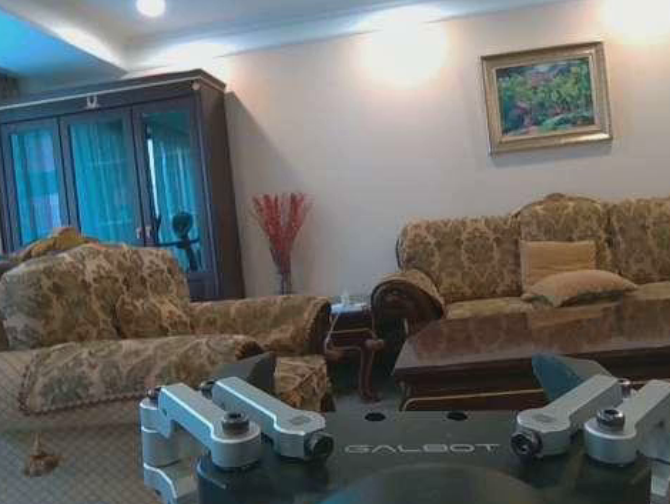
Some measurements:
more distant of the table located at (588, 329) / the surface at (96, 150) ... The surface at (96, 150)
the surface at (523, 167) camera range ... 3.66 m
the surface at (164, 14) z-depth ... 3.83 m
the surface at (307, 259) distance from lens ... 3.95 m
the surface at (171, 277) depth estimate ... 2.55 m
viewer distance to the surface at (218, 192) ... 3.79 m
Euclidean the table located at (588, 329)–the surface at (99, 317) ... 1.67 m
lens-to-surface at (99, 317) distance ... 1.95 m
